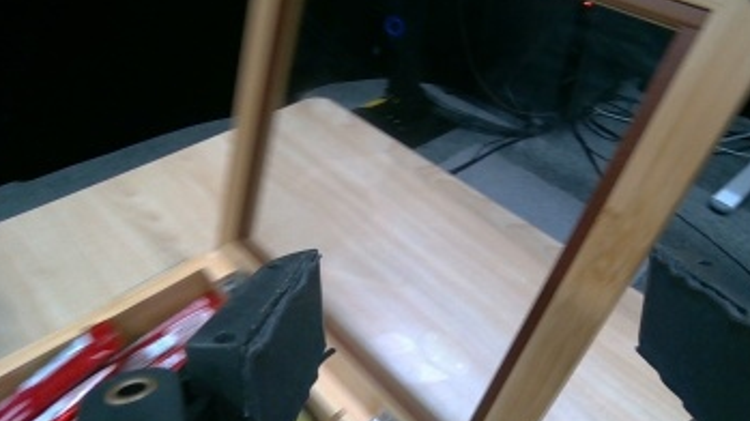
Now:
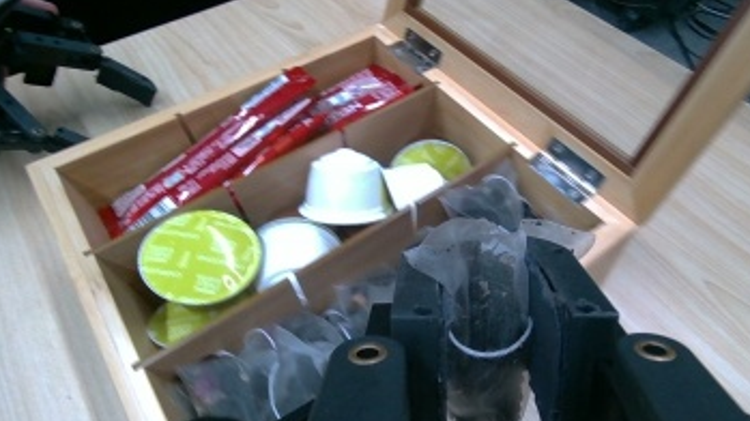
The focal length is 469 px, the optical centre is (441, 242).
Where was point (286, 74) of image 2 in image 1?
[89, 334]
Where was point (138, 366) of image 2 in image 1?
out of view
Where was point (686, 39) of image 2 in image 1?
[589, 141]
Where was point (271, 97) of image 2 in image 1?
[61, 371]
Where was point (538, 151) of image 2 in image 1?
[367, 420]
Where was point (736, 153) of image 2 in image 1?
[604, 339]
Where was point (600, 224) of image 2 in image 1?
out of view
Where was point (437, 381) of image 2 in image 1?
on the gripper
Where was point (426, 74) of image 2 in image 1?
hidden
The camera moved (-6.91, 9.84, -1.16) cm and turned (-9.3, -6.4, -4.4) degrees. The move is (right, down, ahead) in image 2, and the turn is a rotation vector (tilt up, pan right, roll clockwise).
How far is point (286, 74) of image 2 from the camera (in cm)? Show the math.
In image 1: (89, 334)
Lens distortion: small
Without the rotation = (89, 334) rotated by (9.3, 6.4, 4.4) degrees = (166, 230)
Parallax in y = 230 - 74 = 156 px
Pixels from centre = 230 - 242 = -12 px
Depth = (focal length * move down - pixels from centre * move ahead) / parallax = (469 * 9.84 - (-12) * (-1.16)) / 156 = (4614.96 - 13.92) / 156 = 4601.04 / 156 = 29.5 cm
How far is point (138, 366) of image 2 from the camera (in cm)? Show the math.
In image 1: out of view, so can't triangulate
Estimated depth ~ 18.7 cm
